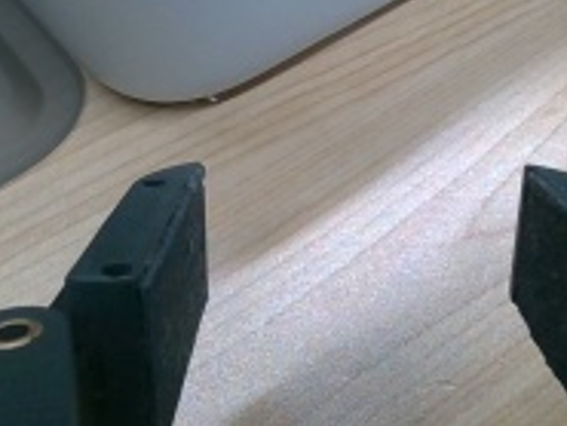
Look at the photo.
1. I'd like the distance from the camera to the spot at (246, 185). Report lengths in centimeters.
around 15.3 centimeters
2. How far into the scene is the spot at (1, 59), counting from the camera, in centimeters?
around 17.9 centimeters
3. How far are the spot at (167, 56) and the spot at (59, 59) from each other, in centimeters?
around 4.5 centimeters
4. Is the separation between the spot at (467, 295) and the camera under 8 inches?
yes
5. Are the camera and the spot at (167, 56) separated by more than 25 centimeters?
no
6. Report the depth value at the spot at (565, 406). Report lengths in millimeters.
around 119 millimeters
